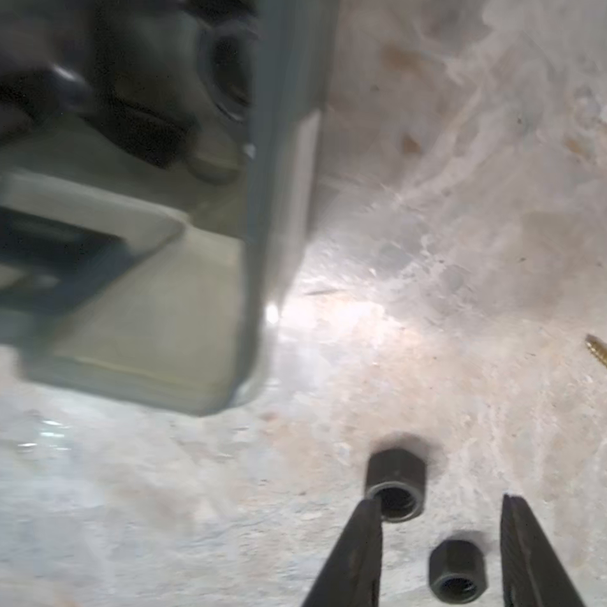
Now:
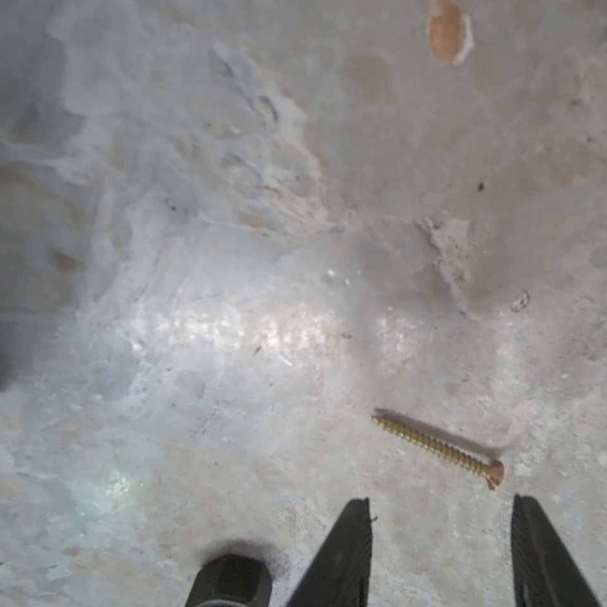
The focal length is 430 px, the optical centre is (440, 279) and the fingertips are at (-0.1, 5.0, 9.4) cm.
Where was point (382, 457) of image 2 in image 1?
[572, 381]
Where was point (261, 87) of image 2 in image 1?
out of view
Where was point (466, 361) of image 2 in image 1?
out of view
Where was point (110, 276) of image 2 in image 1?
[439, 167]
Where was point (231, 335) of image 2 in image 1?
[508, 242]
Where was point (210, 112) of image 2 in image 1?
[588, 49]
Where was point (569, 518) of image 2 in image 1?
out of view
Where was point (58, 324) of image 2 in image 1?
[374, 200]
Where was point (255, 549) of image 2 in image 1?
[424, 448]
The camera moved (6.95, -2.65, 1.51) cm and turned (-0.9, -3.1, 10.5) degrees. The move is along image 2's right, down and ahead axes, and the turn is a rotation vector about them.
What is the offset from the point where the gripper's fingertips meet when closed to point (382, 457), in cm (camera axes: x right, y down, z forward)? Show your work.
Match in image 1: (572, 381)
Lens distortion: small
Without the rotation = (572, 381) rotated by (0.9, 3.1, -10.5) degrees = (614, 348)
Parallax in x = 614 - 382 = 232 px
Pixels from centre = 614 - 440 = 174 px
Depth = (focal length * move right - pixels from centre * move ahead) / parallax = (430 * 6.95 - 174 * 1.51) / 232 = (2988.5 - 262.74) / 232 = 2725.76 / 232 = 11.7 cm
Right of the camera ~ -1.6 cm
Down from the camera ~ 4.5 cm
From the fingertips = (right, down, depth) - fingertips = (-1.6, 4.5, 11.7) - (-0.1, 5.0, 9.4) = (-1.5, -0.5, 2.3) cm
Between the fingers? no
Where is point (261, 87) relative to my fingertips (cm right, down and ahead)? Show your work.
Match in image 1: out of view, so can't triangulate
Depth ~ 7.6 cm
Right of the camera ~ -3.2 cm
Down from the camera ~ -3.2 cm
From the fingertips = (right, down, depth) - fingertips = (-3.2, -3.2, 7.6) - (-0.1, 5.0, 9.4) = (-3.1, -8.2, -1.8) cm
Between the fingers? no
